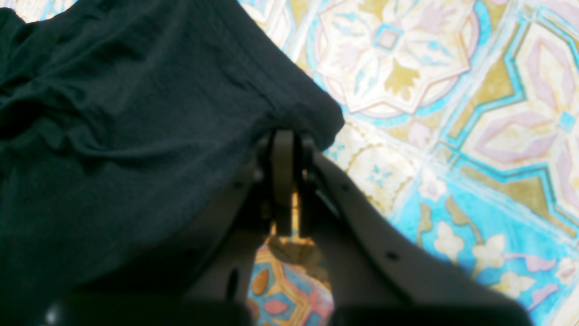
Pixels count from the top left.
If you measured from the camera, would the spot at pixel (141, 166) or the spot at pixel (448, 186) be closer?
Answer:
spot at pixel (448, 186)
Which is nearer to us in this shot, the spot at pixel (272, 310) or the spot at pixel (539, 173)?
Answer:
spot at pixel (539, 173)
I want to know how far the spot at pixel (410, 30) is from the camera. [centimeters] A rough figure will do.
Answer:
12
